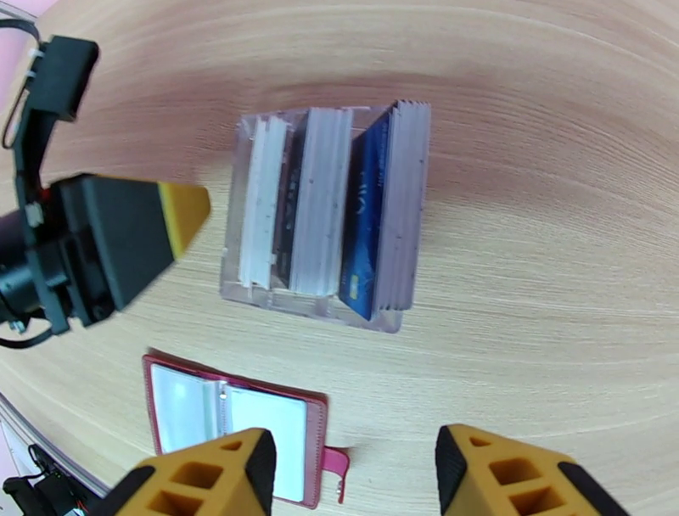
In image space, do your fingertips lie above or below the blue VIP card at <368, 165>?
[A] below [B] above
A
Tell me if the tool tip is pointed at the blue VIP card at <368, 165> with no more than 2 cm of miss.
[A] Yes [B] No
B
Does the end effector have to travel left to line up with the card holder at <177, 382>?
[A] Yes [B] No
A
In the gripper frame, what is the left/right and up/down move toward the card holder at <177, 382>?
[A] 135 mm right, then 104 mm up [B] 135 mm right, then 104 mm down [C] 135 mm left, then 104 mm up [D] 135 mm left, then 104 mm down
D
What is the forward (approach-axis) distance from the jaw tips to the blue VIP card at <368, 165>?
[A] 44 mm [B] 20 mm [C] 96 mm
C
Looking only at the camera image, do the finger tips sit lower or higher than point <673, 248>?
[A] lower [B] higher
A
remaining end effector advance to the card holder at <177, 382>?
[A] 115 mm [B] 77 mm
A
